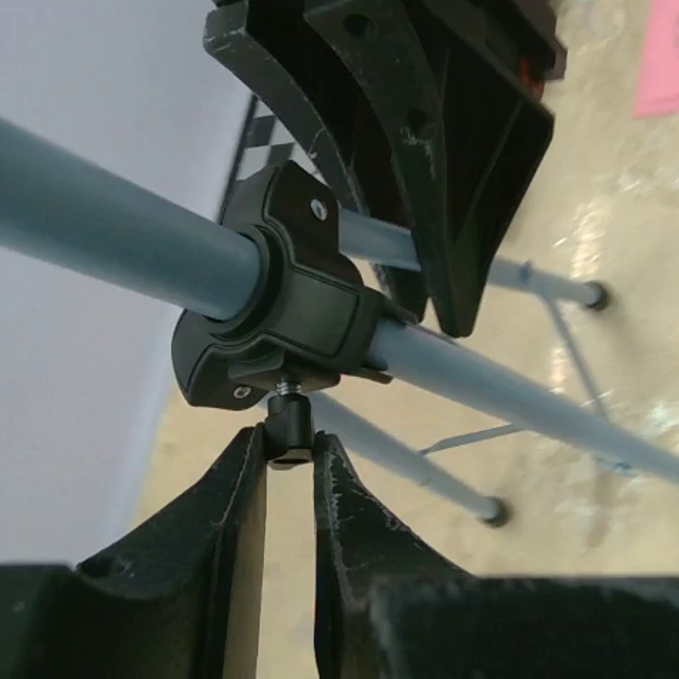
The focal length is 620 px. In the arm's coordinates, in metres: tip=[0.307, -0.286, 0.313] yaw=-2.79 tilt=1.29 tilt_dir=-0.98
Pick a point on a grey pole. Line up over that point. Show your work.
Grey pole: at (26, 197)
Going straight down, the gripper lands at: (612, 521)
Offset right in the image ≈ 0.014 m, after correcting for the viewing angle (in raw pixels, the point is left of the landing spot)
Offset up in the image ≈ 0.023 m
Image right, in the arm's axes = (cos(yaw), sin(yaw)) = (cos(-2.79), sin(-2.79)) = (-0.939, -0.344)
Image up, in the arm's axes = (-sin(yaw), cos(yaw)) = (0.344, -0.939)
Move = offset right × image right + offset up × image up = 0.014 × (-0.939, -0.344) + 0.023 × (0.344, -0.939) = (-0.005, -0.026) m
Goal = tip + move = (0.307, -0.286) + (-0.005, -0.026) = (0.302, -0.312) m
Length of the move = √((-0.005)² + (-0.026)²) = 0.026 m
Lined up before the move (within 0.02 m)? 0.026 ≥ 0.02, so no
